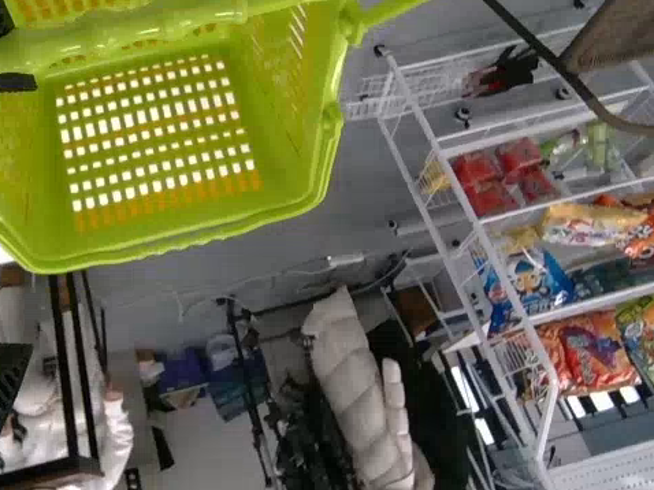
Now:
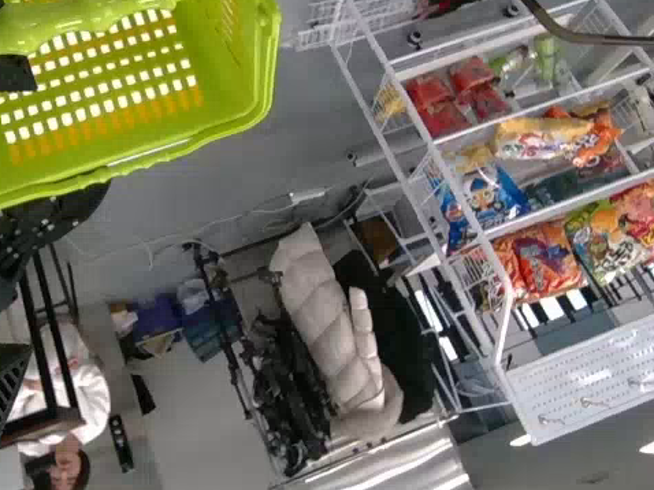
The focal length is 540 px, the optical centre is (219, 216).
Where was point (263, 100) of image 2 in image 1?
[318, 189]
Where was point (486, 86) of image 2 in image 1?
[535, 168]
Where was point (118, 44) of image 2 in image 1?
[183, 125]
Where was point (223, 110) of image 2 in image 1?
[278, 195]
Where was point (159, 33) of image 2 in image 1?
[222, 118]
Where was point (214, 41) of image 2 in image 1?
[274, 130]
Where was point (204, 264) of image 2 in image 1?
[236, 321]
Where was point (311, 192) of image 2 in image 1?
[349, 257]
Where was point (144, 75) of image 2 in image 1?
[205, 157]
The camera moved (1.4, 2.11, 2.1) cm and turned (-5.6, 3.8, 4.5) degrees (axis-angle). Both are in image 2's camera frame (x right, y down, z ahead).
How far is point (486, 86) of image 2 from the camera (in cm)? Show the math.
Match in image 1: (535, 168)
Lens distortion: small
Corrected for the turn = (535, 168) rotated by (5.6, -3.8, -4.5) degrees = (486, 94)
Shift in y = 94 − 86 = 8 px, too small to triangulate
Depth by eye ≈ 163.0 cm
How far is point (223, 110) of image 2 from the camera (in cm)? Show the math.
Match in image 1: (278, 195)
Lens distortion: small
Corrected for the turn = (278, 195) rotated by (5.6, -3.8, -4.5) degrees = (238, 139)
Shift in y = 139 − 110 = 29 px
Pixels from centre = 139 − 216 = -77 px
Depth = (focal length × move down − pixels from centre × move ahead) / shift = (540 × 2.11 − (-77) × 2.1) / 29 = (1139.4 − (-161.7)) / 29 = 1301.1 / 29 = 44.9 cm
